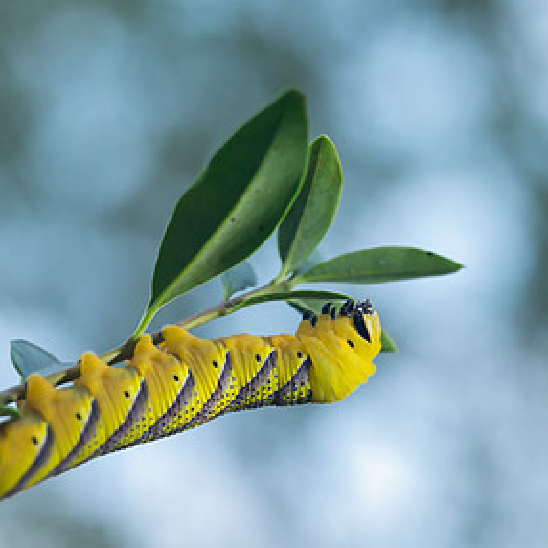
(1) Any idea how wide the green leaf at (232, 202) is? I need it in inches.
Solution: 0.8 inches
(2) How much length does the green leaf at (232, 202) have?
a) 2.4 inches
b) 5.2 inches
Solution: a) 2.4 inches
